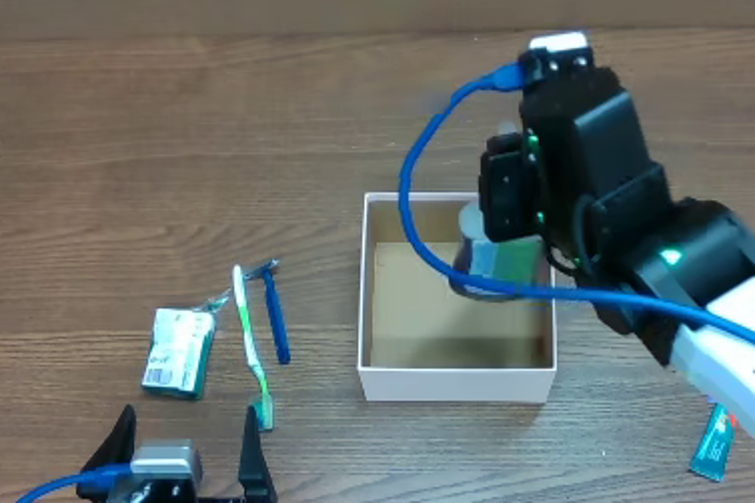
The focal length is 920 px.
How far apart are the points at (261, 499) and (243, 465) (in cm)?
3.4
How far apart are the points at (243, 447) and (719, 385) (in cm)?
39.0
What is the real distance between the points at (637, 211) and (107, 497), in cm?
44.3
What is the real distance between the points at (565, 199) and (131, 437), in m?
0.426
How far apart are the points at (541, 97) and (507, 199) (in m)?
0.120
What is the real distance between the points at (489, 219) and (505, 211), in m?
0.013
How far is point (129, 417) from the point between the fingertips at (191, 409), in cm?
4.9
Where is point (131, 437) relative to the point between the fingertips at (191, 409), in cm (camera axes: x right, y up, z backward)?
-4.8, -2.3, 0.4
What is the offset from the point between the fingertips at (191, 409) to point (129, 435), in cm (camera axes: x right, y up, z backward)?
-4.9, -2.1, 0.6
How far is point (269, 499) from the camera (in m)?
0.722
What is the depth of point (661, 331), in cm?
49.3
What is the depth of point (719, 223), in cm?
49.7
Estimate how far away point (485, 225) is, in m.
0.649
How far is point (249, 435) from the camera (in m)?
0.728
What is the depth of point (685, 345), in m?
0.482
